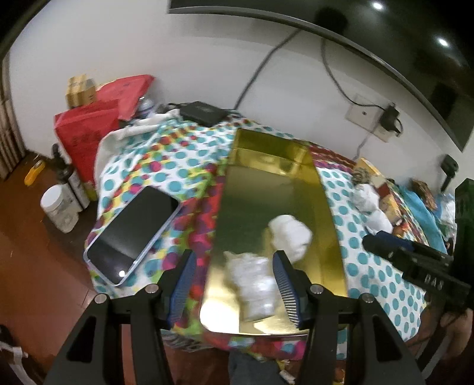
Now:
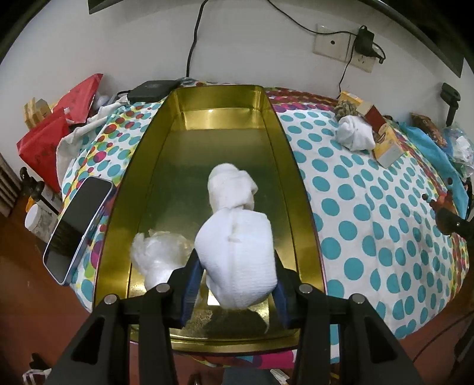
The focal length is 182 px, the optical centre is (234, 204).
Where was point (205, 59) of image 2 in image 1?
[256, 99]
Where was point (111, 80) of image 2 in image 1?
[159, 85]
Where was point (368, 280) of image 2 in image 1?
hidden
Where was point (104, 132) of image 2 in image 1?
[158, 141]
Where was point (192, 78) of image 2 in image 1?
[240, 112]
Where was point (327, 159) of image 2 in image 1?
[343, 216]
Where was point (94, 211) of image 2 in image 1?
[160, 222]
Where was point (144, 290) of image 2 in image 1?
[218, 299]
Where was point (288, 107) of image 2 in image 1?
[318, 164]
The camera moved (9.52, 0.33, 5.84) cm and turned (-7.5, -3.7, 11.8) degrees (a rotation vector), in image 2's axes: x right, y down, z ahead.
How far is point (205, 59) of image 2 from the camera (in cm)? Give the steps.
Same point in image 1: (256, 99)
Lens distortion: too large to triangulate
Depth ≈ 34.3 cm
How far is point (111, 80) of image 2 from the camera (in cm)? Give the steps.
Same point in image 1: (159, 85)
Lens distortion: too large to triangulate
Depth ≈ 36.6 cm
